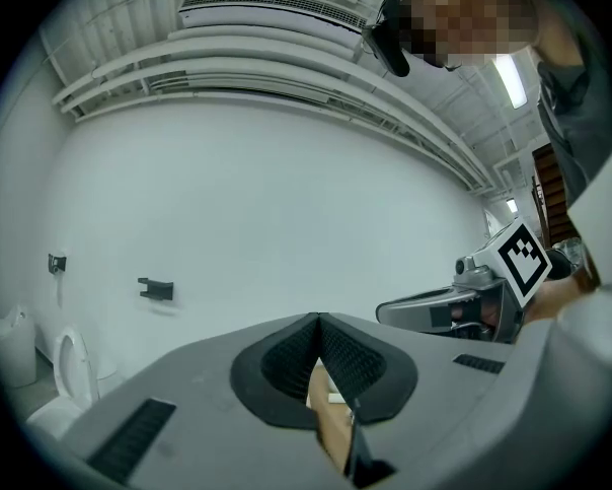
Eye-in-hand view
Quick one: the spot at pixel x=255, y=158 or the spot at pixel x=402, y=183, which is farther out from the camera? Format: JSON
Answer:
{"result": "spot at pixel x=402, y=183"}
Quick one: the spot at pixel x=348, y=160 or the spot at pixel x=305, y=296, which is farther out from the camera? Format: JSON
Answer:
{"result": "spot at pixel x=348, y=160"}
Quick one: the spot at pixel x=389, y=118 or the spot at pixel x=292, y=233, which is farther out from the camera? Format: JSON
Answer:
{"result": "spot at pixel x=389, y=118"}
